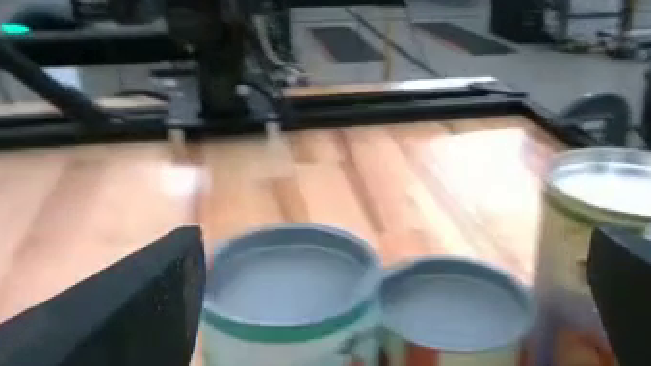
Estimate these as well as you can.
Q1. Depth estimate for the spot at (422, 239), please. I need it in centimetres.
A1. 50.1

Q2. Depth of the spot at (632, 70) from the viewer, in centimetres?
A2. 437.1

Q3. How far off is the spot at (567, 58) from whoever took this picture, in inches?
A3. 184.5

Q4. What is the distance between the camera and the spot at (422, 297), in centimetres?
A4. 26.3

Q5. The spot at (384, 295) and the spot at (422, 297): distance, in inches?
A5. 0.6

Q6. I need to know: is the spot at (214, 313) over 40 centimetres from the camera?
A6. no

